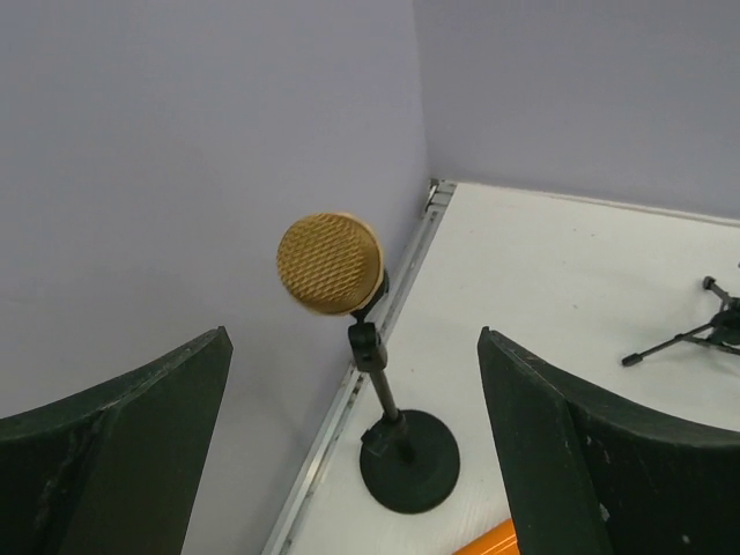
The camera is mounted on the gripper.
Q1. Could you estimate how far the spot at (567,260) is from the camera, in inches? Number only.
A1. 25.8

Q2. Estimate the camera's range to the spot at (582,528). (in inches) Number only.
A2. 3.0

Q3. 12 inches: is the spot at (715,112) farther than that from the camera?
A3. Yes.

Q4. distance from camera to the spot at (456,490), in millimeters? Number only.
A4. 500

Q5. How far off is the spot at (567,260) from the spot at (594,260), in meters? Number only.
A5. 0.038

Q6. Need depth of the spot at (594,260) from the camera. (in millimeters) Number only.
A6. 647

